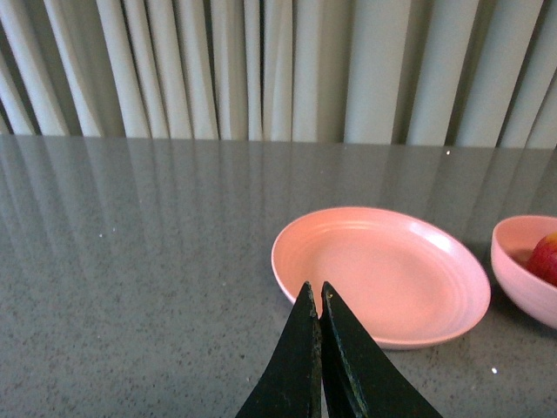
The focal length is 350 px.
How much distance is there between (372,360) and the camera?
6.9 cm

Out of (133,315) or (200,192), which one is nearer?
(133,315)

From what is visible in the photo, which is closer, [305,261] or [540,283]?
[540,283]

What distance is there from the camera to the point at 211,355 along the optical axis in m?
0.26

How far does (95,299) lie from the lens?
311 millimetres

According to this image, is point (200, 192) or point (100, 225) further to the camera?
point (200, 192)

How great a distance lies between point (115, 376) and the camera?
24.4cm

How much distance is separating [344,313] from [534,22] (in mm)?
737

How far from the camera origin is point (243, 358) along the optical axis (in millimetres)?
258

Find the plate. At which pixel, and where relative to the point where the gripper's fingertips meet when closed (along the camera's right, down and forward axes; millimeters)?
(452,271), offset (159, 34, 230)

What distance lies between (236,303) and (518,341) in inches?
9.18

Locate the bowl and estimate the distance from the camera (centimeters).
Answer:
(522, 287), 27.1 centimeters

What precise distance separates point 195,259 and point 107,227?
0.13m

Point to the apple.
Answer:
(546, 258)

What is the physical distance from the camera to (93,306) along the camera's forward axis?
0.30m

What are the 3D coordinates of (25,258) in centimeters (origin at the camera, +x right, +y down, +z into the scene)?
(-26.5, 4.6, 36.1)

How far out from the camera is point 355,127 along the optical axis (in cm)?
69.9

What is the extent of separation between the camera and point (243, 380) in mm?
242

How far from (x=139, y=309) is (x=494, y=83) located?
2.286 ft

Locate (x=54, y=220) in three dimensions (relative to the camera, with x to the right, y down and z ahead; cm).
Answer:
(-27.9, 0.8, 42.9)
